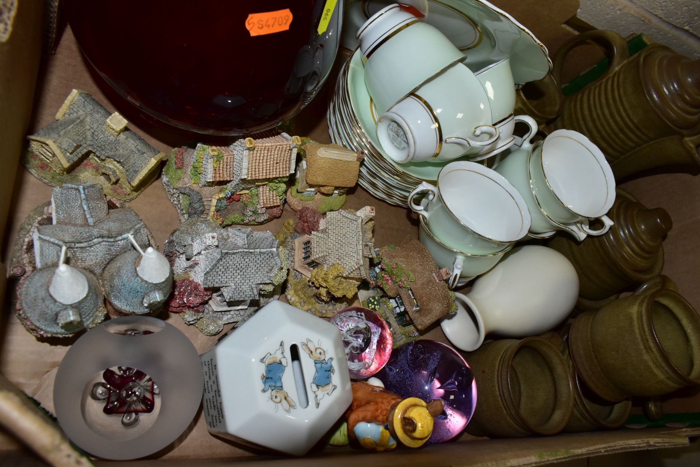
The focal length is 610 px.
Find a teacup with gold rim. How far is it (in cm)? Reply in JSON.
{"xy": [472, 209], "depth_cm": 58.8}
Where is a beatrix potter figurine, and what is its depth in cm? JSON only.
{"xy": [389, 418], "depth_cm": 47.2}
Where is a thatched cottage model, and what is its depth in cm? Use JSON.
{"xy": [91, 150], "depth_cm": 47.1}
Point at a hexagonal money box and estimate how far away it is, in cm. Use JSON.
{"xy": [277, 380], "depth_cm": 45.8}
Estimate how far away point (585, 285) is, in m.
0.643
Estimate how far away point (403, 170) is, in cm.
56.7
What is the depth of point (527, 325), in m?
0.594
